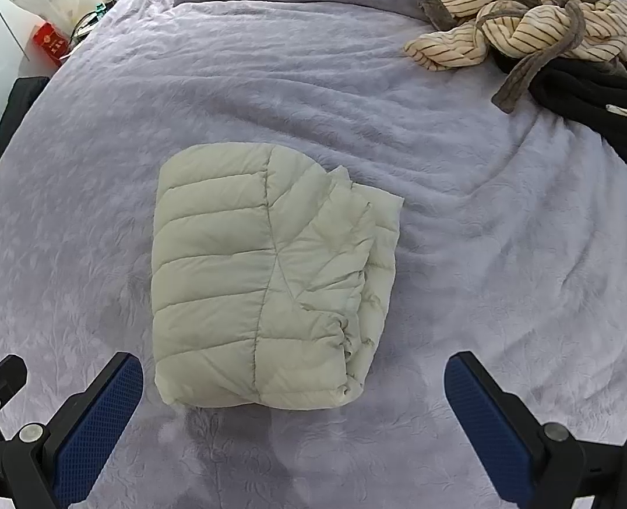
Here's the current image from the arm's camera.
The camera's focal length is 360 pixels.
Find the depth of the jacket at pixel (264, 285). Measure in m. -> Approximately 0.299 m.
Which is closer: pixel (442, 84), pixel (78, 107)? -> That's pixel (442, 84).
Who's closer to the camera, pixel (555, 275) or pixel (161, 371)? -> Pixel (161, 371) is closer.
Work out how far pixel (162, 360) is from the camera's viewpoint. Measure in m. -> Roughly 0.279 m.
Range to pixel (335, 289) (m)? -> That's 0.299 m.
i need the depth for pixel (487, 32)
Measure in m. -> It's roughly 0.470 m from the lens.
In the actual world, pixel (161, 371) is how far from the jacket at pixel (264, 285) (m)? -> The distance is about 0.119 m.
How far is it from pixel (162, 360) over to pixel (487, 32) (m)? -> I'd say 0.662 m.
